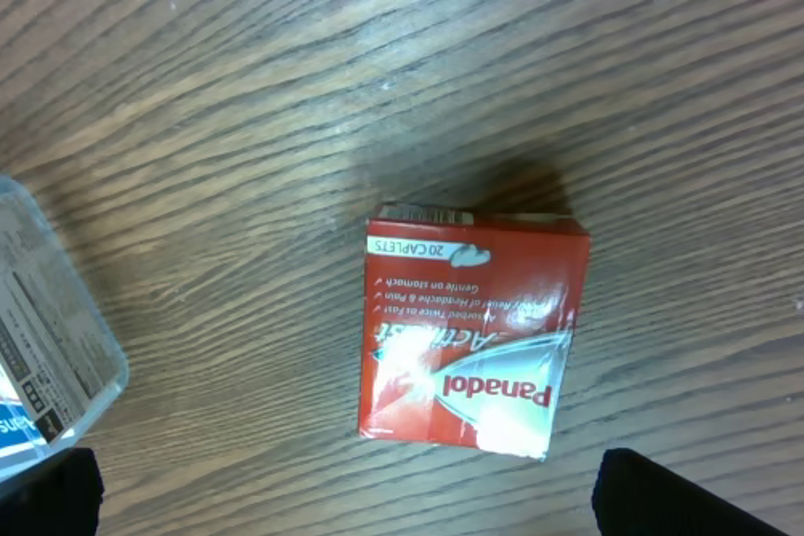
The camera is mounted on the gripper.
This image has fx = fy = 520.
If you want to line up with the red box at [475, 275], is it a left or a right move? right
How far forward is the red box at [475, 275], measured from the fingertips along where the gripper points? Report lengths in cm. about 7.1 centimetres
